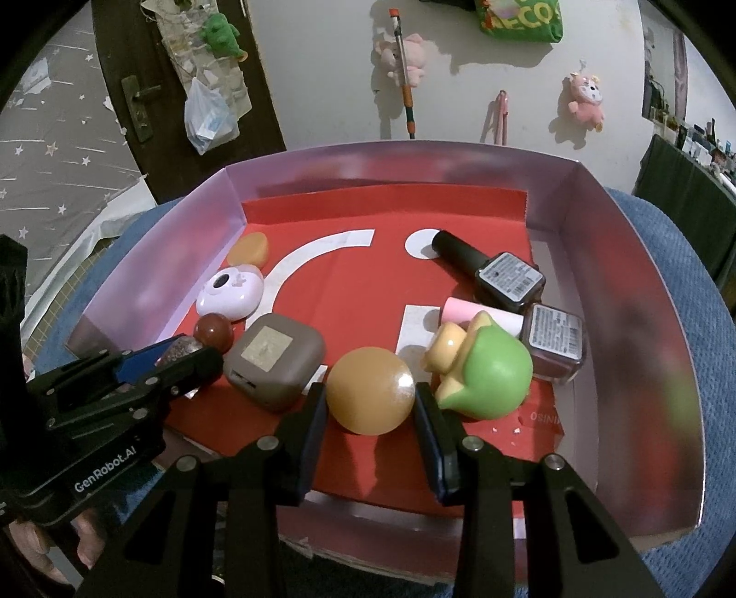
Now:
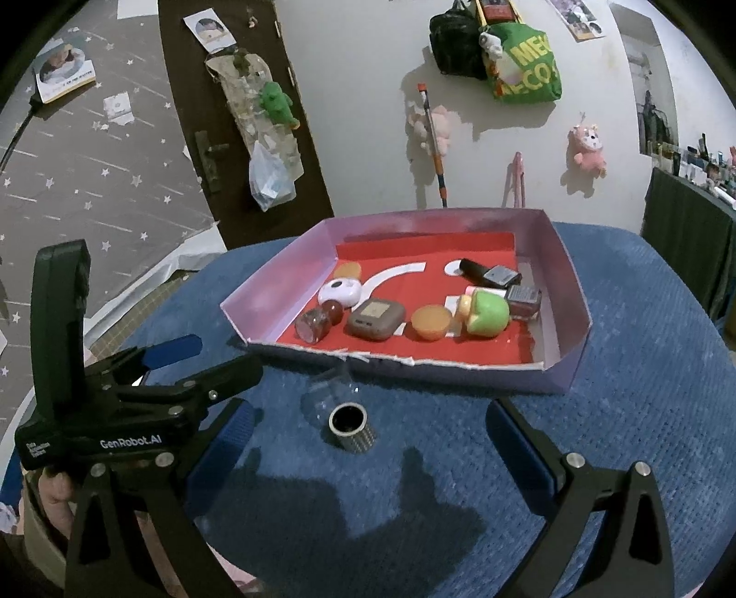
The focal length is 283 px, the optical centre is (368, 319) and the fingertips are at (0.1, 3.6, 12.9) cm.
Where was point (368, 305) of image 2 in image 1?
[258, 333]
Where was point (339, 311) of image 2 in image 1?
[223, 332]
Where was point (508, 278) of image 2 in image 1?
[525, 287]
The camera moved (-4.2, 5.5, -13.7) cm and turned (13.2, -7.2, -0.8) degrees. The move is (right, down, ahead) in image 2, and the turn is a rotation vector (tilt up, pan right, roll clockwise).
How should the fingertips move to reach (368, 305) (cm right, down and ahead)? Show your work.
Match in image 1: (258, 333)
Lens distortion: small
With the camera's turn undone = (258, 333) rotated by (-13.2, 7.2, 0.8) degrees = (293, 397)
Disparity in y = 397 − 305 = 92 px
Pixels from centre = 397 − 319 = 78 px
Depth = (focal length × move down − pixels from centre × move ahead) ÷ disparity = (283 × 5.5 − 78 × (-13.7)) ÷ 92 = (1556.5 − (-1068.6)) ÷ 92 = 2625.1 ÷ 92 = 28.5 cm
Right of the camera = (x − centre x) × depth ÷ focal length = (368 − 368) × 28.5 ÷ 283 = 0.0 cm
Down from the camera = (y − centre y) × depth ÷ focal length = (305 − 319) × 28.5 ÷ 283 = -1.4 cm
Offset = (right, down, depth) − fingertips = (0.0, -1.4, 28.5) − (0.1, 3.6, 12.9) = (-0.1, -5.0, 15.6) cm
Would the fingertips close on that exact spot? no
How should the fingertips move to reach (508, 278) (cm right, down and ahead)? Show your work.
Match in image 1: (525, 287)
Lens distortion: large, but it mostly cancels out here
With the camera's turn undone = (525, 287) rotated by (-13.2, 7.2, 0.8) degrees = (576, 355)
Disparity in y = 355 − 278 = 77 px
Pixels from centre = 355 − 319 = 36 px
Depth = (focal length × move down − pixels from centre × move ahead) ÷ disparity = (283 × 5.5 − 36 × (-13.7)) ÷ 77 = (1556.5 − (-493.2)) ÷ 77 = 2049.7 ÷ 77 = 26.6 cm
Right of the camera ≈ 14.5 cm
Down from the camera ≈ -4.3 cm
Offset = (right, down, depth) − fingertips = (14.5, -4.3, 26.6) − (0.1, 3.6, 12.9) = (14.4, -7.9, 13.7) cm
Would the fingertips close on that exact spot? no
